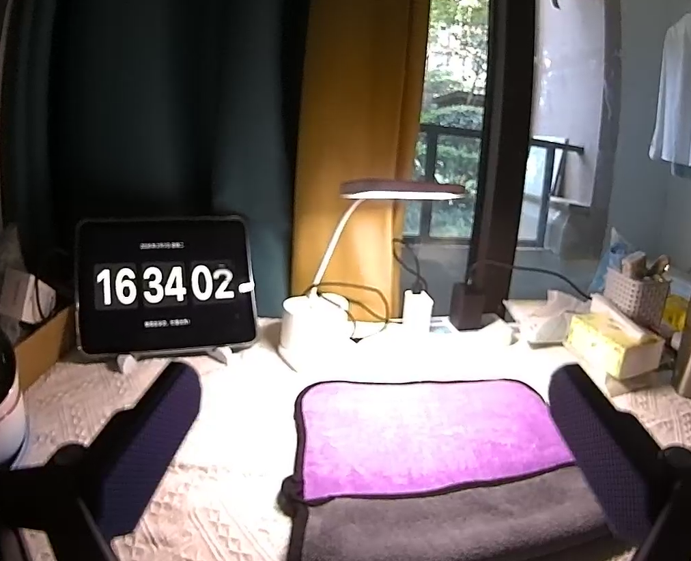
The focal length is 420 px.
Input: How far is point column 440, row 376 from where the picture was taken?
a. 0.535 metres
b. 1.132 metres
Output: a. 0.535 metres
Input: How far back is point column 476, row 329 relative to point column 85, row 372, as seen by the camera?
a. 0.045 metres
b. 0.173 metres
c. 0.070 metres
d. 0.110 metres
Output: b. 0.173 metres
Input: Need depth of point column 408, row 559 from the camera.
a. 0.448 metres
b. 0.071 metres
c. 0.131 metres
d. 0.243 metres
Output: d. 0.243 metres
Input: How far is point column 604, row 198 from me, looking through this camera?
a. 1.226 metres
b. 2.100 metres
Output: b. 2.100 metres
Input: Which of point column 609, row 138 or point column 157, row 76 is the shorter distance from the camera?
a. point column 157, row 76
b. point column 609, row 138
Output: a. point column 157, row 76
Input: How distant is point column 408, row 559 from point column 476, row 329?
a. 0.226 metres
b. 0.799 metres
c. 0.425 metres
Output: c. 0.425 metres
